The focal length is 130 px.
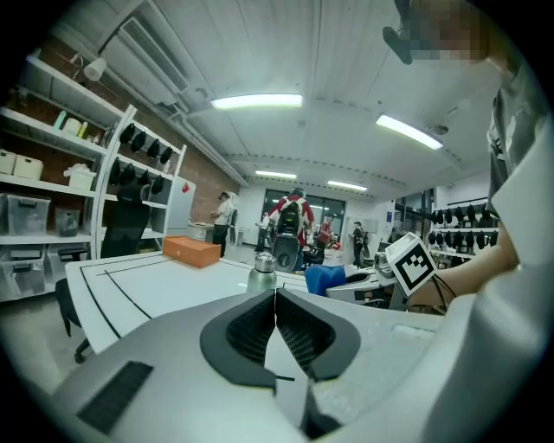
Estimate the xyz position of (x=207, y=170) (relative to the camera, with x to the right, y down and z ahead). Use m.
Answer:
(-1.937, -1.512, 3.293)

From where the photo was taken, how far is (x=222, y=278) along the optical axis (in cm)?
43.2

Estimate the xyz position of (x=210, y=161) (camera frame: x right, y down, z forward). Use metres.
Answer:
(-1.894, -1.809, 3.361)

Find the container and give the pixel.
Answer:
(262,272)

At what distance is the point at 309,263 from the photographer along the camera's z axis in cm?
282.6

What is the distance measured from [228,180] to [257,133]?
2438 mm

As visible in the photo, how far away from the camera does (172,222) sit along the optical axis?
5.941 ft

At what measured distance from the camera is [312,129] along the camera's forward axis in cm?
217.2

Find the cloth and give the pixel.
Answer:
(324, 279)

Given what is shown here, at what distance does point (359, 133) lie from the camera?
6.304 feet

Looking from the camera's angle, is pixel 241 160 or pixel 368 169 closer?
pixel 368 169

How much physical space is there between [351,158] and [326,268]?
11.576 feet

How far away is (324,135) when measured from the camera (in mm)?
2261

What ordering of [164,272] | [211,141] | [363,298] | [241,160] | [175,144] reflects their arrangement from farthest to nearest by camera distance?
[241,160], [211,141], [175,144], [164,272], [363,298]

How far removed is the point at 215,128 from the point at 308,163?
8.311ft

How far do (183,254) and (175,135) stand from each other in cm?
297.6

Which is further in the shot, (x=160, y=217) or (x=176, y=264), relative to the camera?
(x=160, y=217)

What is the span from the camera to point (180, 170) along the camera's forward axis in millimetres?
2390

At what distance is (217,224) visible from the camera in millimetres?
2758
